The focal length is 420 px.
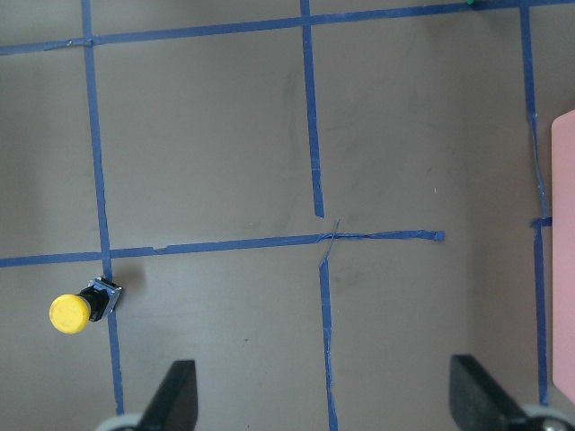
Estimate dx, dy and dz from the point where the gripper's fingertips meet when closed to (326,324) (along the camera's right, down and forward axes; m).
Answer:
(0.030, 0.062, 0.305)

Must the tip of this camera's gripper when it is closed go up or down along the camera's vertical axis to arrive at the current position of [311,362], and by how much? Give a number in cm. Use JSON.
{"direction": "down", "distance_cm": 10.5}

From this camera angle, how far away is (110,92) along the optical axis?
1.503 ft

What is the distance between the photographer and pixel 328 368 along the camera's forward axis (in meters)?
0.467

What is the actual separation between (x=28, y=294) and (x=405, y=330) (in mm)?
427

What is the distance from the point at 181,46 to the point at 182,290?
26.9 centimetres

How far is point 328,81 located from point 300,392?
0.347 metres

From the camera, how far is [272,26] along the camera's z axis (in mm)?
450

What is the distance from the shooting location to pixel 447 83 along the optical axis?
44.8 centimetres

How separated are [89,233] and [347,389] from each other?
0.338m

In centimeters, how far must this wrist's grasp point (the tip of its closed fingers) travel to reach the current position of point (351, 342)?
32.1

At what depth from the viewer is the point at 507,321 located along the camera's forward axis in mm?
459

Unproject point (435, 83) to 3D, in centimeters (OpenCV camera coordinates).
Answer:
(15.8, -14.3, 44.8)

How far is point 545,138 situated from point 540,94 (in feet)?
0.156

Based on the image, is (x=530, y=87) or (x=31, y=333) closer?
(x=530, y=87)

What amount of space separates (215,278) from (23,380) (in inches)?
9.97

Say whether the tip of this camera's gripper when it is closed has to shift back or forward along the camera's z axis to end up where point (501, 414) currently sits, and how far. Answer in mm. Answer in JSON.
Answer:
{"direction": "back", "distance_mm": 51}

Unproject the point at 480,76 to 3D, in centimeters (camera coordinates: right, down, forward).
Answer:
(20.5, -15.0, 44.6)

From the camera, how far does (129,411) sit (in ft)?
1.561

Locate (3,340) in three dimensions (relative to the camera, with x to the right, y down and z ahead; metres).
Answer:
(-0.328, 0.142, 0.476)

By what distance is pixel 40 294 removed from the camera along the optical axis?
471 millimetres

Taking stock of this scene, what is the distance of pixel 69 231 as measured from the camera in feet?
1.531

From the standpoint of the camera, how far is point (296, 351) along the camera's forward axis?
467 mm
